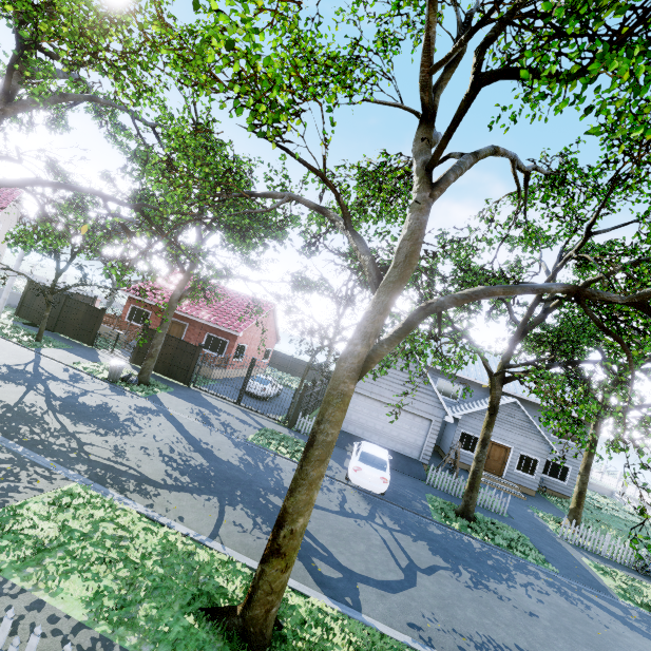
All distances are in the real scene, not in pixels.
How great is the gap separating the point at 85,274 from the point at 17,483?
14.1 m

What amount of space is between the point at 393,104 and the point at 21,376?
16261mm

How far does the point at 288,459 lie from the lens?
14360 millimetres

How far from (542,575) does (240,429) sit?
1295 centimetres

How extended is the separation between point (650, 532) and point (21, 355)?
4134 centimetres

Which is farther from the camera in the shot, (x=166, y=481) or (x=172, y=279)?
(x=172, y=279)

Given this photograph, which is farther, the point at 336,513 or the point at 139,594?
the point at 336,513

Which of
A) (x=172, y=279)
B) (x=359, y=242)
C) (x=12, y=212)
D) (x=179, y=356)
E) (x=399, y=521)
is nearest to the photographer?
(x=359, y=242)

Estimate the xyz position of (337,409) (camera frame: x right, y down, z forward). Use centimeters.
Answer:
(19, 139, 552)

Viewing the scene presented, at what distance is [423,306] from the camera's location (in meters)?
5.86

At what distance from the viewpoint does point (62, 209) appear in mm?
12550

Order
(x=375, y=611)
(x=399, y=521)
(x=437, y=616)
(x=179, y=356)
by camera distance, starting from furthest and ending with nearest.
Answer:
(x=179, y=356)
(x=399, y=521)
(x=437, y=616)
(x=375, y=611)

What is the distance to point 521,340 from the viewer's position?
1488 cm

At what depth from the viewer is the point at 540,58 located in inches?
172

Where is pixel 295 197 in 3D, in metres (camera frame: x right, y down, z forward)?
(-0.76, -3.27, 8.71)

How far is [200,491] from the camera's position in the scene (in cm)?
951

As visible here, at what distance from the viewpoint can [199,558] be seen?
6.95 meters

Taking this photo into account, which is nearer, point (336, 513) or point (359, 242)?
point (359, 242)

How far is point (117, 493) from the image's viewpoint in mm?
8154

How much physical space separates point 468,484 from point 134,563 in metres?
13.1

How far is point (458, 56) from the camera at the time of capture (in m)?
6.82

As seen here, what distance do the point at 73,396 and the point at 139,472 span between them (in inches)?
233

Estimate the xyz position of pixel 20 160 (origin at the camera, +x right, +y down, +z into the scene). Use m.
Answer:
(-9.54, -5.14, 10.52)
